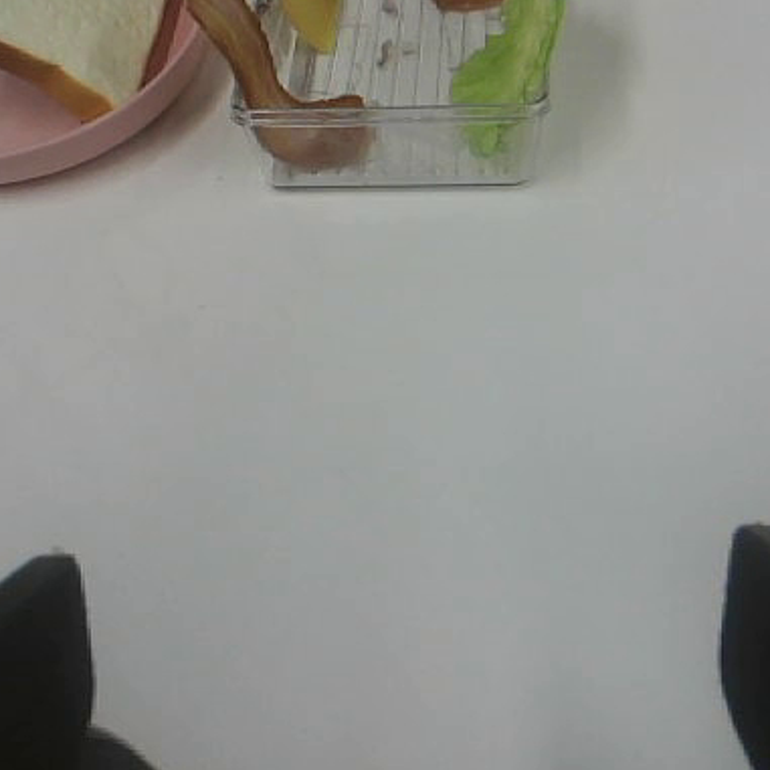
### For a grab at the centre of this view, which way should the robot correct to get the bread at (x=71, y=21), right or left?
Left

### Suppose a robot drags the bread at (x=71, y=21) a little to the left. Relative to the image, is that toward the centre or away from the centre?
Away from the centre

